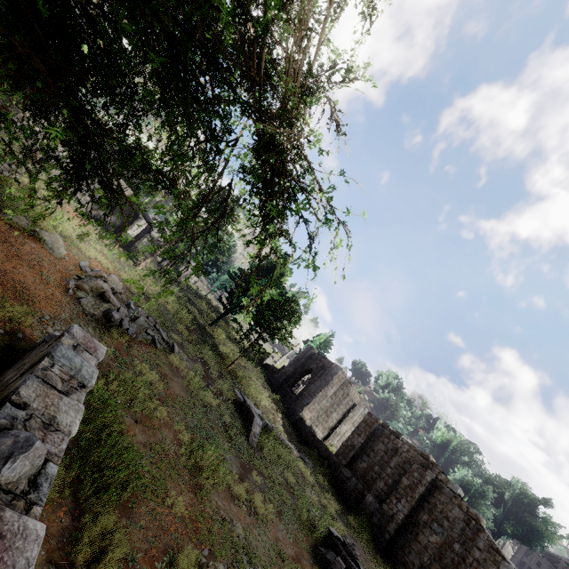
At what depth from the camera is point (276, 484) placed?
12.9 meters

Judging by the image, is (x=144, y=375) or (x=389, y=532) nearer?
(x=144, y=375)

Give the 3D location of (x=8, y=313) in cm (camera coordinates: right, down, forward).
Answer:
(-705, 74, 727)

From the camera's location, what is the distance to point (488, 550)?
13.9m

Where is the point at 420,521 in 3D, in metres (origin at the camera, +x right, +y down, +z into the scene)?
(7.76, 13.48, 16.19)

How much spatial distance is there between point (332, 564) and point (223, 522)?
494 cm

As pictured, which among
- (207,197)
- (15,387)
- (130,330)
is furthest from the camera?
(130,330)

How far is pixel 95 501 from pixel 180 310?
1622 centimetres

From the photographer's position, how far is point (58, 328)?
8.73 meters

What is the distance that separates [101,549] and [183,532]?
2274mm

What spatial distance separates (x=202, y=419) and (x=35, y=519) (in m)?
10.5

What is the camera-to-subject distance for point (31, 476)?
7.83 ft

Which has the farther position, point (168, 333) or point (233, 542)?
point (168, 333)

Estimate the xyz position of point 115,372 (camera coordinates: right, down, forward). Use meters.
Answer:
(-5.33, 2.78, 8.95)

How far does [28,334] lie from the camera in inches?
301

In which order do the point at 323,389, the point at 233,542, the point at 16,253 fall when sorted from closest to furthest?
1. the point at 233,542
2. the point at 16,253
3. the point at 323,389

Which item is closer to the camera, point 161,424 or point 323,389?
point 161,424

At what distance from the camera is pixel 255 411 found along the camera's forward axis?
1702 centimetres

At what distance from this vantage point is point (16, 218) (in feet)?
34.8

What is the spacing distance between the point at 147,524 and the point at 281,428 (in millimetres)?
16173

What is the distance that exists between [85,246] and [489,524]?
4928 cm

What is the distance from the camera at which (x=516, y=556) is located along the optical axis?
56.6 meters

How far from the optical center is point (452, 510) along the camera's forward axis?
15.8 metres
